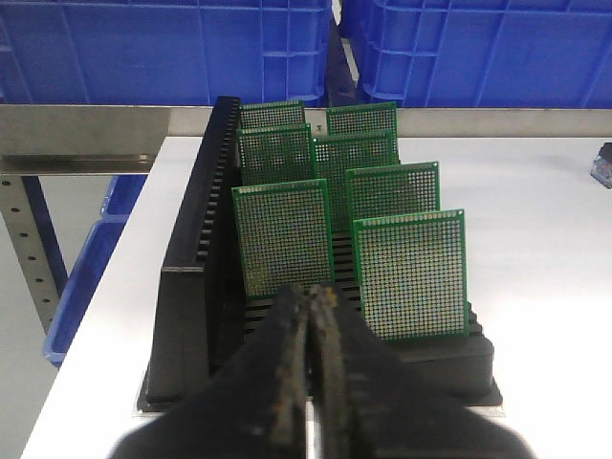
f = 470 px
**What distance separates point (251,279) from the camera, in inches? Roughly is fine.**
12 inches

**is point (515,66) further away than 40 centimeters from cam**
yes

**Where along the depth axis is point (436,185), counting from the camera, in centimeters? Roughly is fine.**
31 centimeters

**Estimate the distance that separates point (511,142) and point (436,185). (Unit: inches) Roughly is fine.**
13 inches

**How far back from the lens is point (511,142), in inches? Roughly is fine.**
23 inches

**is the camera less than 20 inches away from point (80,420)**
yes

